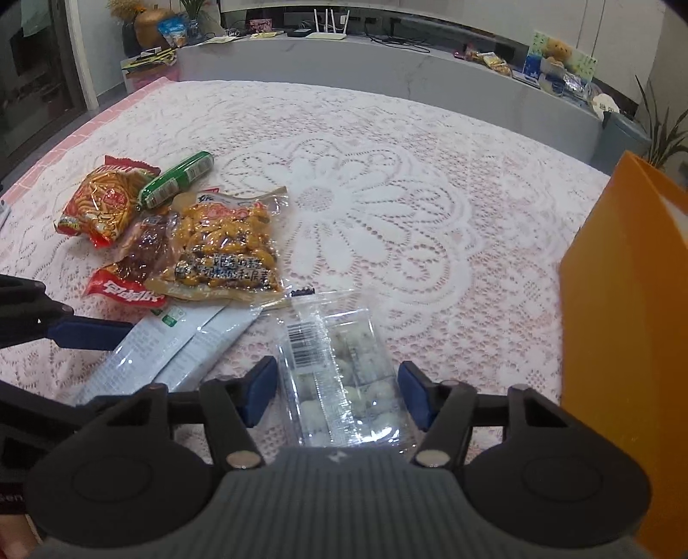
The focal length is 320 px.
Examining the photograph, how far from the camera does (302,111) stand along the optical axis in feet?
1.173

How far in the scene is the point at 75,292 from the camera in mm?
181

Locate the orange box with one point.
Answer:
(623, 301)

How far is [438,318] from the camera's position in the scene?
0.602 feet

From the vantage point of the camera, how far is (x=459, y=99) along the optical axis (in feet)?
4.102

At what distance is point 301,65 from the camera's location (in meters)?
1.345

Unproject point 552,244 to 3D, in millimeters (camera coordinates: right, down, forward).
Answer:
(180, -40, 231)

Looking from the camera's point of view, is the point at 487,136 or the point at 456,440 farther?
the point at 487,136

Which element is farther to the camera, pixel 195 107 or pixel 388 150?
pixel 195 107

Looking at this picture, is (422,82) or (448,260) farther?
(422,82)

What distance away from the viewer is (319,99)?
0.386m

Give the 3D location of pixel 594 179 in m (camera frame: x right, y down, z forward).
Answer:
(0.353, -0.158, 0.327)

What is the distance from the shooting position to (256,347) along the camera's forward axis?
0.168m

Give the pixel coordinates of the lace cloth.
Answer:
(386, 193)

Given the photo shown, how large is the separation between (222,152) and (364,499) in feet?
1.073

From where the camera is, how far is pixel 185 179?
23.9cm

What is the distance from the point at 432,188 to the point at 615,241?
0.533ft

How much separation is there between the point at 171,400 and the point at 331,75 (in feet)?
5.554

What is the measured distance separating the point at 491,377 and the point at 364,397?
0.078 m

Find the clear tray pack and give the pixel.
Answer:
(340, 378)
